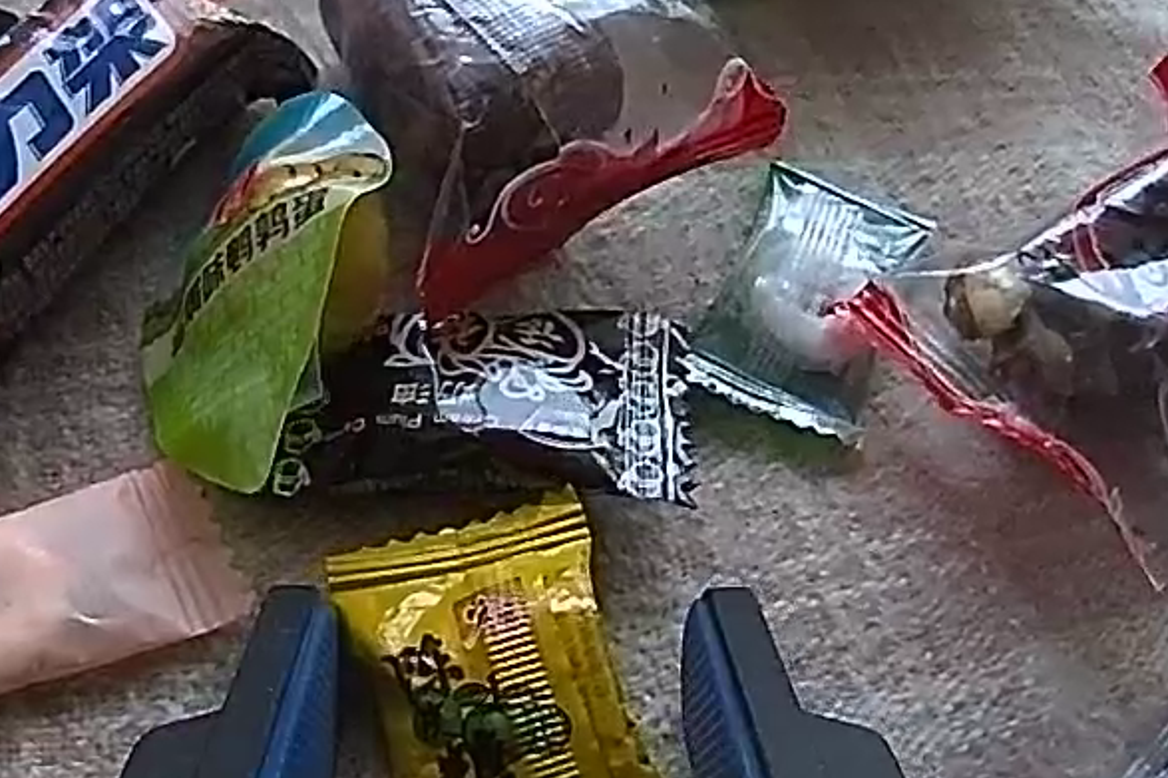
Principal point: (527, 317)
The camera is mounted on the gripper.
Please provide the camera-relative position of the green packet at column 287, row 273 as an (x, y, z) triple in mm, using the convention x right, y down, z forward.
(-23, -4, 124)
